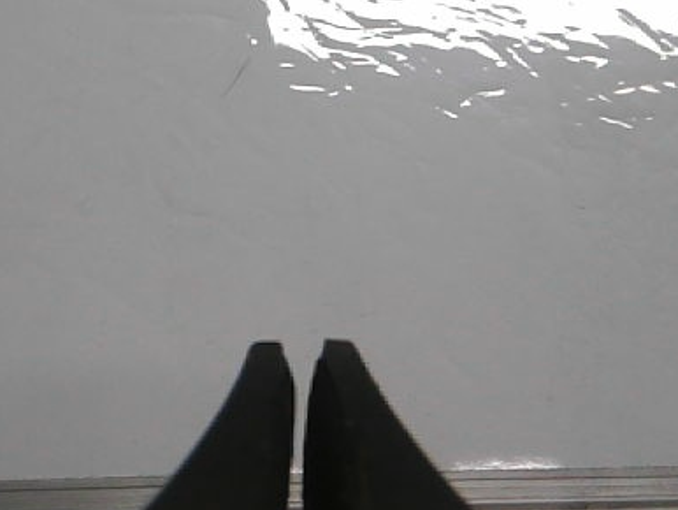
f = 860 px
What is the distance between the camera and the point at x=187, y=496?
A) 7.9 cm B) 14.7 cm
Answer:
A
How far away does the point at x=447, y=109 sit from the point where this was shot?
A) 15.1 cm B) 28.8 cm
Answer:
B
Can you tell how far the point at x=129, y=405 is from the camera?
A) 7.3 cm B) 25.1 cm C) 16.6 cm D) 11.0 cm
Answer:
B
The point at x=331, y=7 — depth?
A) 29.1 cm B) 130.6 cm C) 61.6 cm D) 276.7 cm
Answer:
A
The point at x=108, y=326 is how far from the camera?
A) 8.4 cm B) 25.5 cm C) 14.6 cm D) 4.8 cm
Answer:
B
